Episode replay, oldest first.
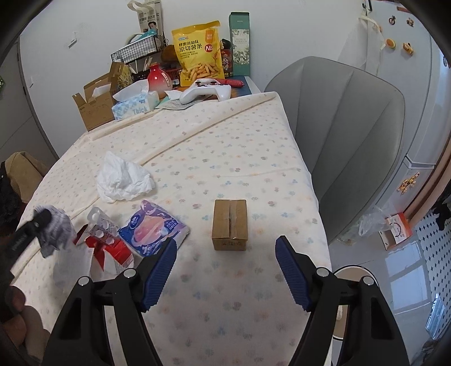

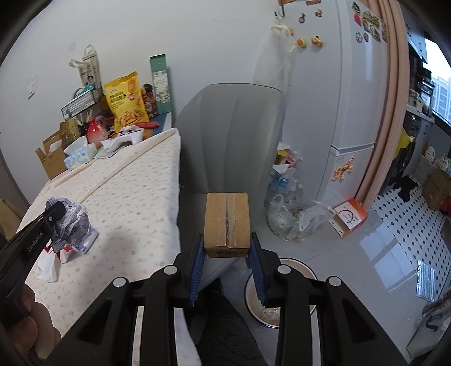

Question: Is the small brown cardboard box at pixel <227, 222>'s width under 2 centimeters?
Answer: Nope.

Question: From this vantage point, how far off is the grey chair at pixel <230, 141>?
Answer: The photo places the grey chair at pixel <230, 141> at a depth of 57.2 centimeters.

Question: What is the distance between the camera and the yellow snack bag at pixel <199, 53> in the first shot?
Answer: Relative to the camera, the yellow snack bag at pixel <199, 53> in the first shot sits at a depth of 51.7 centimeters.

